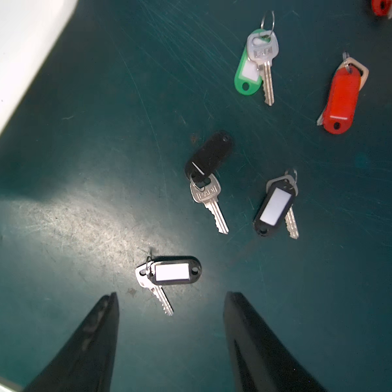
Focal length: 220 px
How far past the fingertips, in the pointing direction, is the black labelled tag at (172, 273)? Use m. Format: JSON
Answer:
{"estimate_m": 0.087}
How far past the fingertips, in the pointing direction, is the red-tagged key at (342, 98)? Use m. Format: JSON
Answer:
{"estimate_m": 0.128}
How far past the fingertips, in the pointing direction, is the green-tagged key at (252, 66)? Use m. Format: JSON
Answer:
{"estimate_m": 0.143}
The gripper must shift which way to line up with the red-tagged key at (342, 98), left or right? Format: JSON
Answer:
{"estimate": "right"}
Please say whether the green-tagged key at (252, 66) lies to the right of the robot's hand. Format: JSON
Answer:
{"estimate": true}
